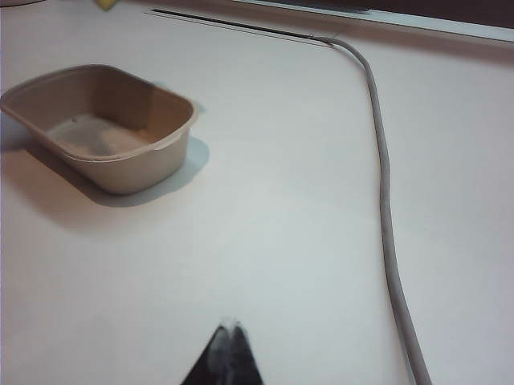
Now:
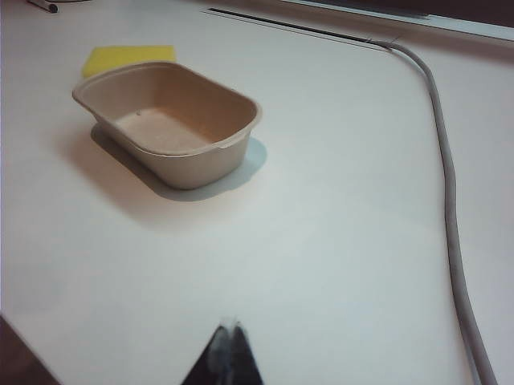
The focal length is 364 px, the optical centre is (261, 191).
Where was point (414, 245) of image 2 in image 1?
[351, 233]
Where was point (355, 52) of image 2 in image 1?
[298, 49]
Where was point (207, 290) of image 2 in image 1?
[144, 296]
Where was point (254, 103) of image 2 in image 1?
[190, 103]
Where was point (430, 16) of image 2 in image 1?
[370, 11]
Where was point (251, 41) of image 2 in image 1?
[195, 41]
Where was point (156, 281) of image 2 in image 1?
[90, 291]
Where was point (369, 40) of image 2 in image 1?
[312, 36]
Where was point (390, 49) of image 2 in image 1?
[332, 44]
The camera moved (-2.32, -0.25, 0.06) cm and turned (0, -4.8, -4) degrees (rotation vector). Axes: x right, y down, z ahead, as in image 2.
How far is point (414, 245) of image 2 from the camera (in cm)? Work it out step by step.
In image 1: (351, 233)
Lens distortion: small
Corrected for the turn = (351, 233) rotated by (0, 4.8, 4) degrees = (381, 241)
Parallax in x = 381 - 414 = -33 px
Pixels from centre = 381 - 261 = 120 px
Depth = (focal length × move right - pixels from centre × move ahead) / parallax = (364 × (-2.32) - 120 × 0.06) / (-33) = (-844.48 - 7.2) / (-33) = -851.68 / (-33) = 25.8 cm
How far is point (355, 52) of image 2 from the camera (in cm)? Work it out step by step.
In image 1: (298, 49)
Lens distortion: small
Corrected for the turn = (298, 49) rotated by (0, 4.8, 4) degrees = (339, 51)
Parallax in x = 339 - 355 = -16 px
Pixels from centre = 339 - 261 = 78 px
Depth = (focal length × move right - pixels from centre × move ahead) / parallax = (364 × (-2.32) - 78 × 0.06) / (-16) = (-844.48 - 4.68) / (-16) = -849.16 / (-16) = 53.1 cm
